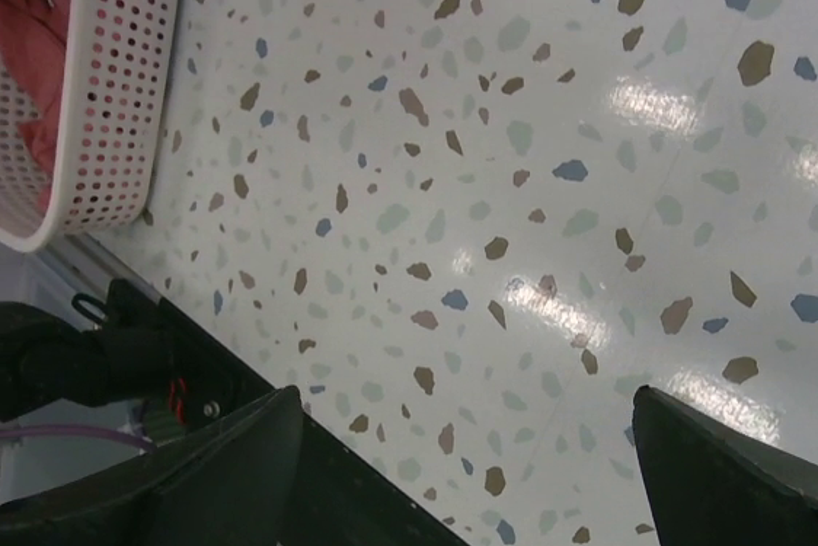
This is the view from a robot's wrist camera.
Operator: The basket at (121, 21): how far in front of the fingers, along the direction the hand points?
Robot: That'd be 14.3 in.
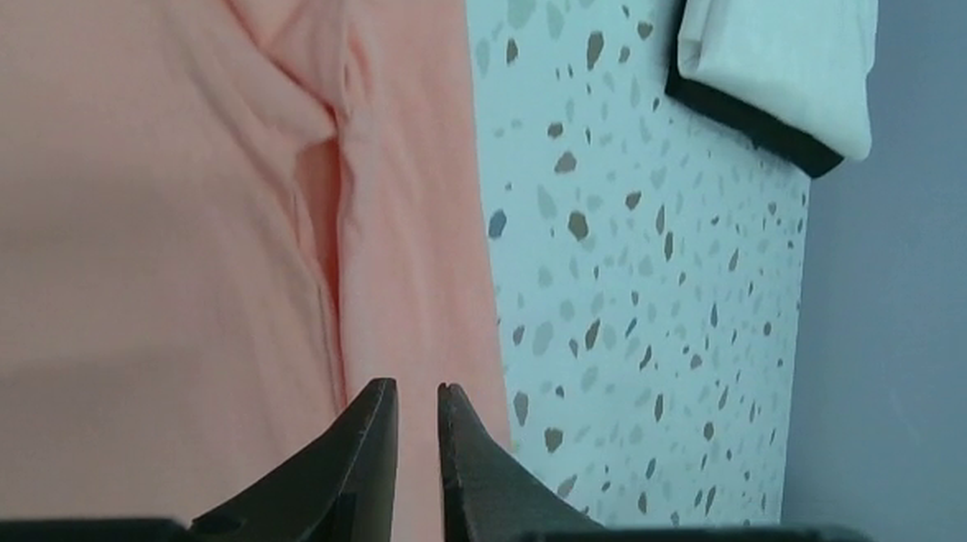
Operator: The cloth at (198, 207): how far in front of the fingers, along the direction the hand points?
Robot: That'd be 3.5 in.
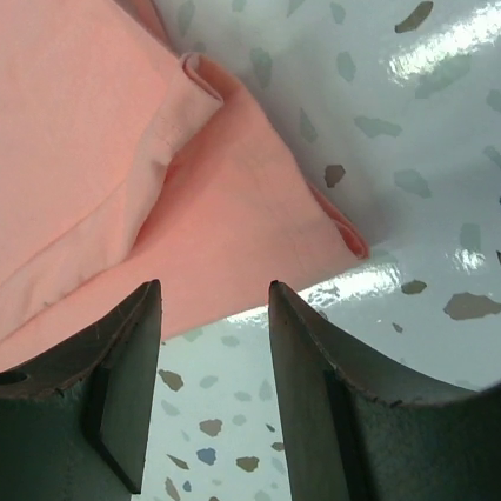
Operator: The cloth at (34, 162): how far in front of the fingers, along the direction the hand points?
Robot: That'd be 5.9 in.
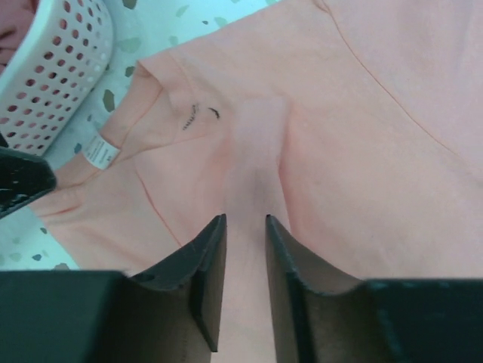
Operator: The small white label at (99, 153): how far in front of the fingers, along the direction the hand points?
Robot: That'd be 4.1 in.
